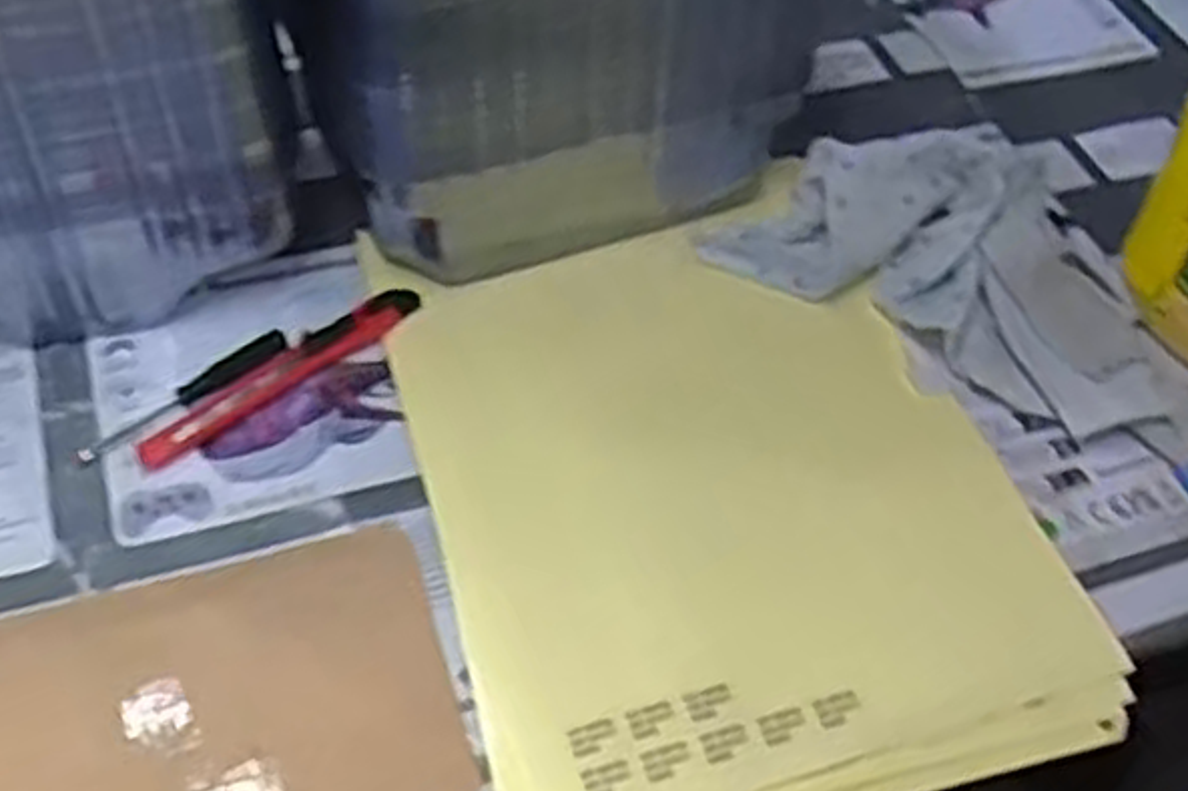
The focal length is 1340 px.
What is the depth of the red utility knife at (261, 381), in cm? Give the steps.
Edge pixels: (137, 460), (420, 297)
Actual size across the view ≈ 12.5 cm
Size in pixels = √((420 - 137)² + (460 - 297)²) = 327 px
Depth = focal length × actual size / size in pixels = 1340 × 12.5 / 327 = 51.2 cm
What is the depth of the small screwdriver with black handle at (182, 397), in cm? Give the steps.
Edge pixels: (86, 465), (284, 334)
Actual size across the view ≈ 9.0 cm
Size in pixels = √((284 - 86)² + (465 - 334)²) = 237 px
Depth = focal length × actual size / size in pixels = 1340 × 9.0 / 237 = 50.9 cm
